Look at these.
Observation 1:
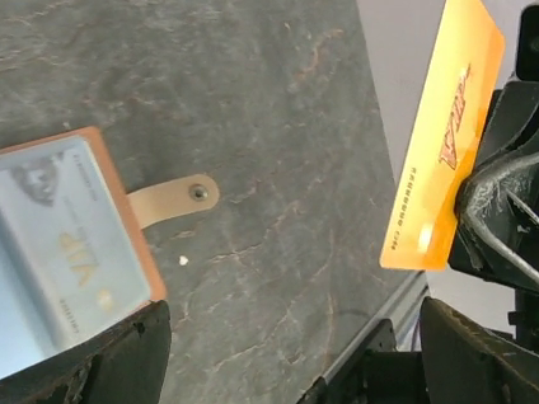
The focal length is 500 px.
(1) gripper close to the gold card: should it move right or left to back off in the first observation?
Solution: Left.
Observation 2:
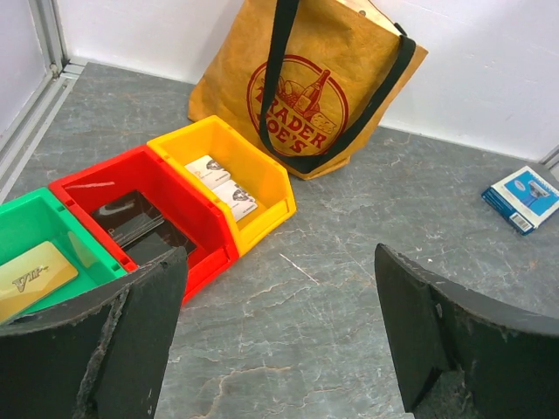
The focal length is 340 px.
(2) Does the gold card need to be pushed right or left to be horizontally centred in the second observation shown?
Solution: Right.
